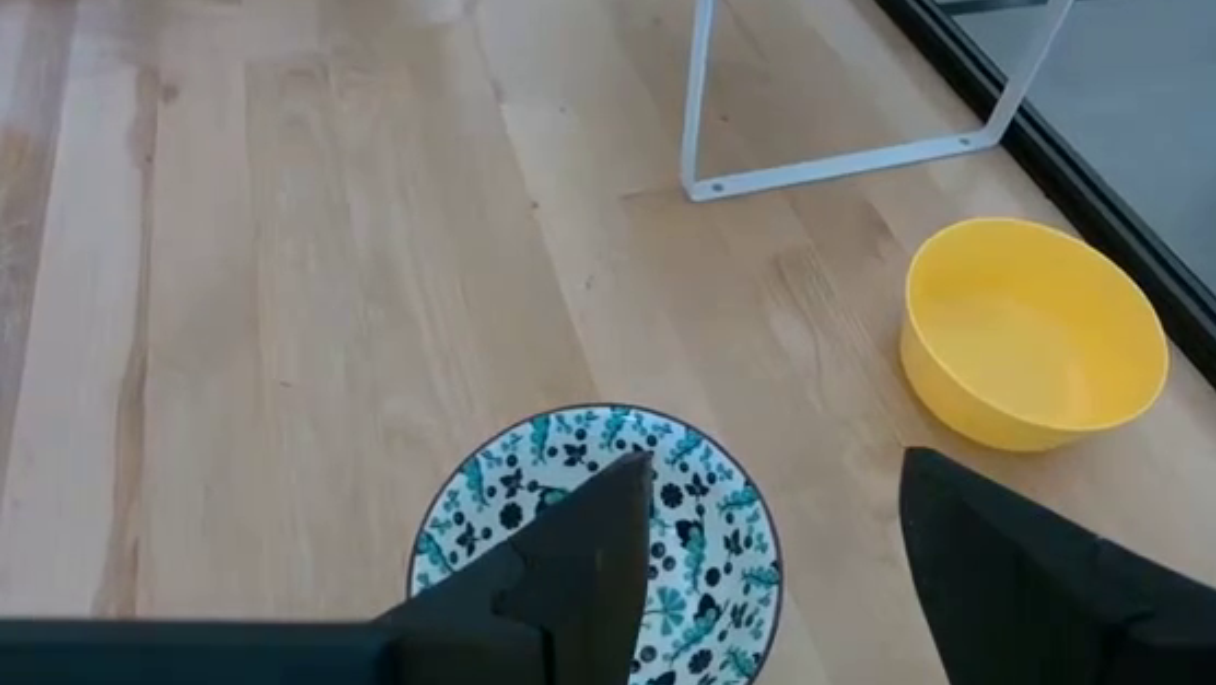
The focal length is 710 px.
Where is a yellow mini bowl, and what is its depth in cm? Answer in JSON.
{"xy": [1033, 344], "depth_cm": 36.3}
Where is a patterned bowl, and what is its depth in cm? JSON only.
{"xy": [716, 559], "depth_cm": 26.5}
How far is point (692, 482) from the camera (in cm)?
26.8
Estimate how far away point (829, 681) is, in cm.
26.7
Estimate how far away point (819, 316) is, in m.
0.36
